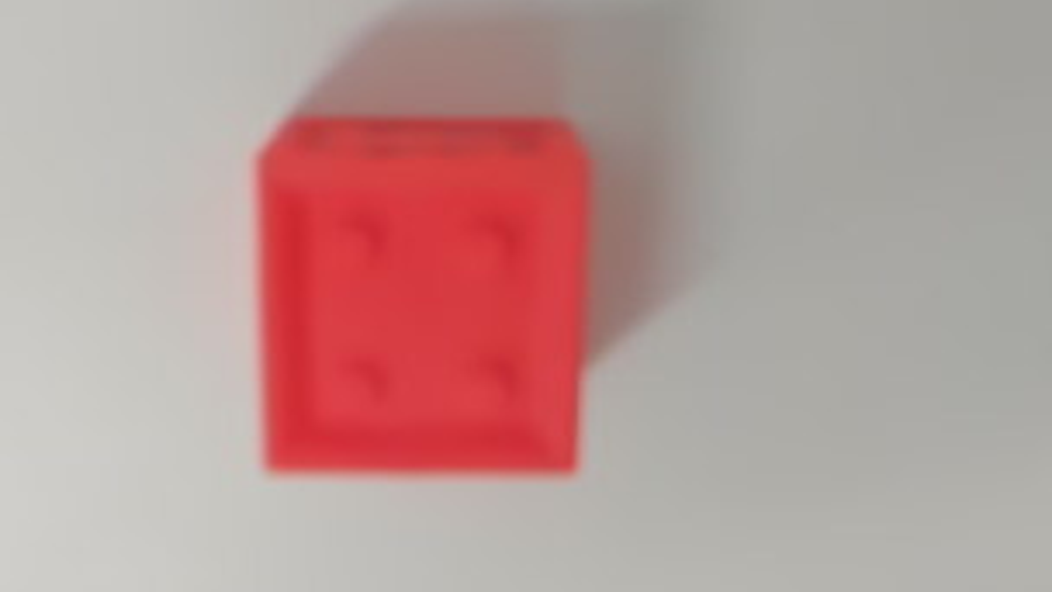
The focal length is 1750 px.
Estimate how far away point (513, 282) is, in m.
0.287
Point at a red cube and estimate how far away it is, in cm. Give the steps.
Location: (423, 240)
Opposite edges: (423, 122), (423, 469)
Span in pixels = 469 - 122 = 347 px
Real span ~ 6.0 cm
Depth = focal length * real span / span in pixels = 1750 * 6.0 / 347 = 30.3 cm
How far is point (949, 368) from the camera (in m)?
0.339
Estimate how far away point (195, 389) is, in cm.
34.3
